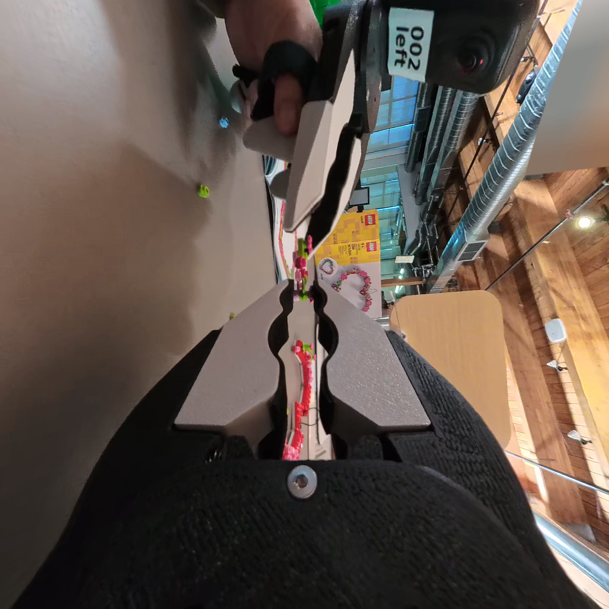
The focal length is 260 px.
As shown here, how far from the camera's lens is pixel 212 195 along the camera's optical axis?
176 mm

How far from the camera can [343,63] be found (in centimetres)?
12.8

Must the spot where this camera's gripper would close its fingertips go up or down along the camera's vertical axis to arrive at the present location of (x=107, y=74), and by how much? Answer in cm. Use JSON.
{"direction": "up", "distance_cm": 8.1}

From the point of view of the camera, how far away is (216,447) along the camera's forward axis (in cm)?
6.1

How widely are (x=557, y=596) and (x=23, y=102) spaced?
16.8cm

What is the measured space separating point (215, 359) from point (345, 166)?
0.513ft

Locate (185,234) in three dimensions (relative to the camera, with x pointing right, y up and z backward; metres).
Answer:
(-0.068, 0.040, -0.145)

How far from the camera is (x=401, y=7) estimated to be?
0.157 m

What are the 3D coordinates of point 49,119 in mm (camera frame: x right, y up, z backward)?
(-83, 60, -83)

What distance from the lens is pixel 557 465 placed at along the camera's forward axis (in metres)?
3.423

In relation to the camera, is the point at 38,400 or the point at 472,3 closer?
the point at 38,400

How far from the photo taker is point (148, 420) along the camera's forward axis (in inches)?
2.58

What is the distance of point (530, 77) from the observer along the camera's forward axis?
8.650 ft

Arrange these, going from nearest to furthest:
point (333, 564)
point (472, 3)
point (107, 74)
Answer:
point (333, 564)
point (107, 74)
point (472, 3)

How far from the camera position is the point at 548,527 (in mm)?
2760

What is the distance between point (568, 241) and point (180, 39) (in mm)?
4490

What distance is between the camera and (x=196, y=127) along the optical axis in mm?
163

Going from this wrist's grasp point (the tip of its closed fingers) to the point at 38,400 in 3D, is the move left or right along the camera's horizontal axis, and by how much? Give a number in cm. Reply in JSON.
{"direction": "left", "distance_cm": 7.7}

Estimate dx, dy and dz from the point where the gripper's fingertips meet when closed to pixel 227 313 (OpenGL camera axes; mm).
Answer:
(-55, -20, -31)

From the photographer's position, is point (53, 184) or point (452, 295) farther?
point (452, 295)

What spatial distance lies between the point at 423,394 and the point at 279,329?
0.182 feet

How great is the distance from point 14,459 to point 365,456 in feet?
0.304

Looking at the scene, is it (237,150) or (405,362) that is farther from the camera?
(237,150)

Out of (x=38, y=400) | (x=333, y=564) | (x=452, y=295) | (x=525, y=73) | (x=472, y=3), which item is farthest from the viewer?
(x=525, y=73)

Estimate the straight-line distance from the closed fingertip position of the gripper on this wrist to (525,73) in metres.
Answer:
5.575

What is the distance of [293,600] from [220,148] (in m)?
0.233

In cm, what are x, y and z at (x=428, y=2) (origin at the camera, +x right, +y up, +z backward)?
(7.1, 17.3, -14.7)
